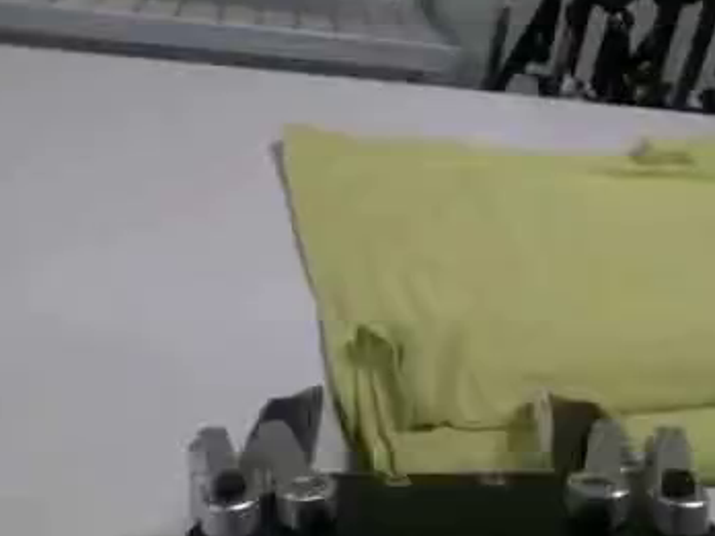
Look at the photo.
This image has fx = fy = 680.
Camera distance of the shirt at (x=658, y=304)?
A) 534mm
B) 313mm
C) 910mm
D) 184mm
B
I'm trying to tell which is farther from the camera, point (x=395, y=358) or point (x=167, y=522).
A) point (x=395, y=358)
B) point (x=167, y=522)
A
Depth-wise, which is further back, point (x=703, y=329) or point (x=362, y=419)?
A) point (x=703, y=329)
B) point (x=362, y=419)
A
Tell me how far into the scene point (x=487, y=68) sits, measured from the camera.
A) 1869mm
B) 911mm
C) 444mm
B
